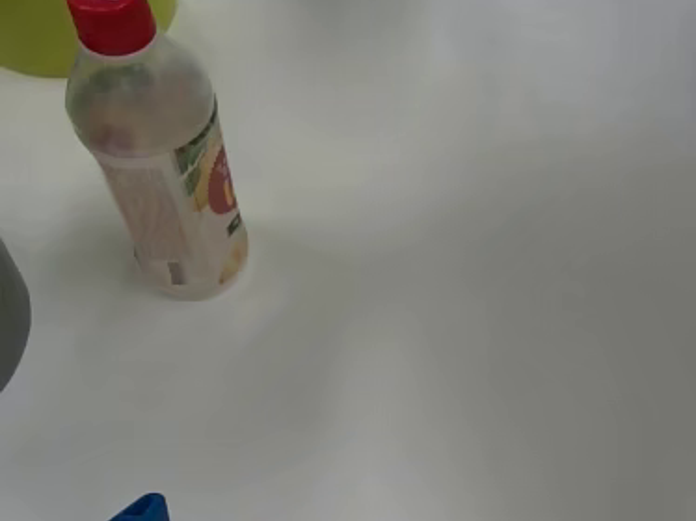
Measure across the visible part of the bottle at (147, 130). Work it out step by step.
True span ~ 6.1 cm
Endpoints: (95, 156), (214, 99)
Apparent span = sqrt((214 - 95)**2 + (156 - 99)**2) = 132 px
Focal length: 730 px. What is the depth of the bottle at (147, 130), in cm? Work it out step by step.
Distance = focal length * true span / apparent span = 730 * 6.1 / 132 = 33.7 cm
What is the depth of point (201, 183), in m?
0.379
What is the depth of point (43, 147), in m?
0.509
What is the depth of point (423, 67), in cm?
58.2
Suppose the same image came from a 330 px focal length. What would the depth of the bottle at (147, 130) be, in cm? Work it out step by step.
Distance = focal length * true span / apparent span = 330 * 6.1 / 132 = 15.2 cm
